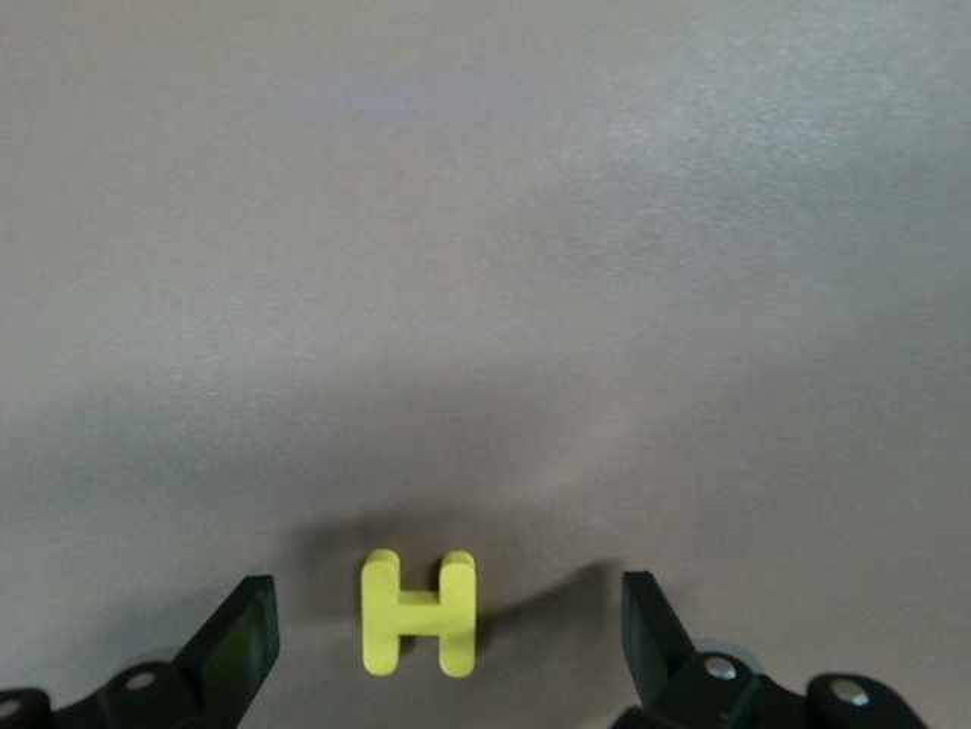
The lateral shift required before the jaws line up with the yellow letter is 1.4 cm left.
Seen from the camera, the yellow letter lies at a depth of 15.0 cm.
